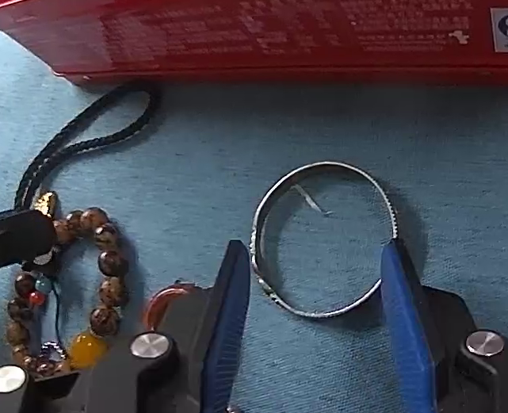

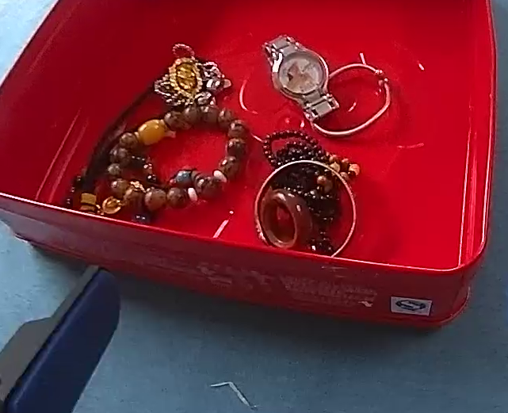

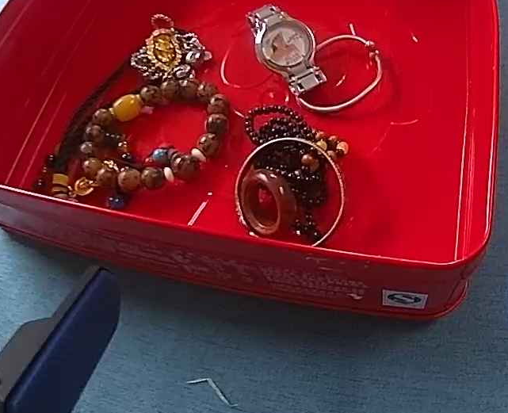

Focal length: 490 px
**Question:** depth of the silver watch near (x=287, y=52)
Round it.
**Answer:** Approx. 24 centimeters.

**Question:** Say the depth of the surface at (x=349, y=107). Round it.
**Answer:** Approx. 23 centimeters.

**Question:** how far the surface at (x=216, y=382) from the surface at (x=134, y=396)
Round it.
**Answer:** Approx. 4 centimeters.

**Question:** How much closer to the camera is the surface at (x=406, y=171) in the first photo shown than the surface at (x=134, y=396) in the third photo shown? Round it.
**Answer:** 5 centimeters.

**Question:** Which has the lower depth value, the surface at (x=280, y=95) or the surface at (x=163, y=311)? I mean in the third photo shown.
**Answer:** The surface at (x=163, y=311).

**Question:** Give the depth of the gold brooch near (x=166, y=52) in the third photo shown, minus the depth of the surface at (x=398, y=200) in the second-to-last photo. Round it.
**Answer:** 4 centimeters.

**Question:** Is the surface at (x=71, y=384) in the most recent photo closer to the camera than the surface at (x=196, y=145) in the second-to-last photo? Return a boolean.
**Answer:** True

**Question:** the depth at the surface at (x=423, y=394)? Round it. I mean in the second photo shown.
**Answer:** Approx. 18 centimeters.

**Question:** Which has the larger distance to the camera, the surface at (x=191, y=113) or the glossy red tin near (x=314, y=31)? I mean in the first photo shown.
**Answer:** The surface at (x=191, y=113).

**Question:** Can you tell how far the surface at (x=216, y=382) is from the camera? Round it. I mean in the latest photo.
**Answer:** Approx. 19 centimeters.

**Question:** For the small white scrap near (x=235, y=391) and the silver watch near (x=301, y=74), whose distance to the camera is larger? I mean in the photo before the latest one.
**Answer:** The silver watch.

